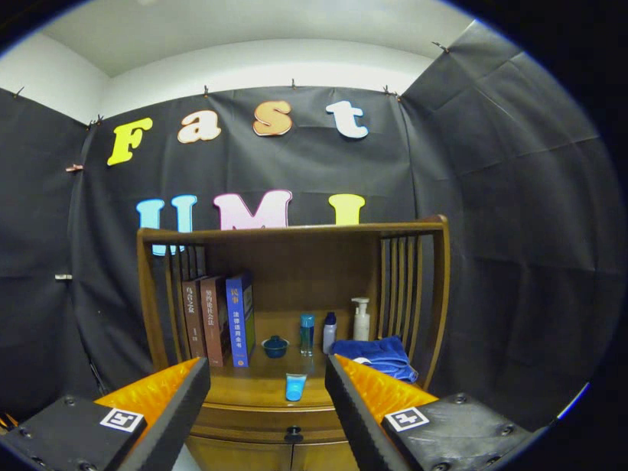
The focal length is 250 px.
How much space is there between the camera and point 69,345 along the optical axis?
679 mm

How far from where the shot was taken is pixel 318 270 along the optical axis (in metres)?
0.740

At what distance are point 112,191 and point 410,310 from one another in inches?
55.83

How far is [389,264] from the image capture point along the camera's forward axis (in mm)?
665

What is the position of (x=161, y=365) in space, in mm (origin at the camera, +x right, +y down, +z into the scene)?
(-278, 279, 343)

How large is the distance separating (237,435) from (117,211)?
48.05 inches

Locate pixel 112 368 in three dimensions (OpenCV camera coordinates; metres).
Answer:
(-1.044, 0.802, 0.821)

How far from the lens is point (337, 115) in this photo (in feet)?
3.972

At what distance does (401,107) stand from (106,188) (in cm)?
176.4

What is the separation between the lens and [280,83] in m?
1.252

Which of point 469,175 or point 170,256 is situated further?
point 469,175

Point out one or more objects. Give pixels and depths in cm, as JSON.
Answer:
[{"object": "small blue cup", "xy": [295, 387], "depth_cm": 42.5}, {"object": "countertop", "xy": [255, 391], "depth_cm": 42.3}, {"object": "folded blue cloth", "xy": [378, 354], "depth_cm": 48.7}, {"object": "small dark bowl", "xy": [275, 346], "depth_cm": 59.7}, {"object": "pump bottle", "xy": [361, 319], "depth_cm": 63.5}, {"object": "small white bottle", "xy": [330, 332], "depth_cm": 62.8}]

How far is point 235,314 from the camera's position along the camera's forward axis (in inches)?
21.30

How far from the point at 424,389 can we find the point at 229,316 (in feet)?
1.579

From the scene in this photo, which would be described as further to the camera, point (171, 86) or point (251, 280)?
point (171, 86)

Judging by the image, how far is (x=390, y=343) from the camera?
53.6cm

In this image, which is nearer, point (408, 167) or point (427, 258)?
point (427, 258)

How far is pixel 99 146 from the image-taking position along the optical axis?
100.0 cm
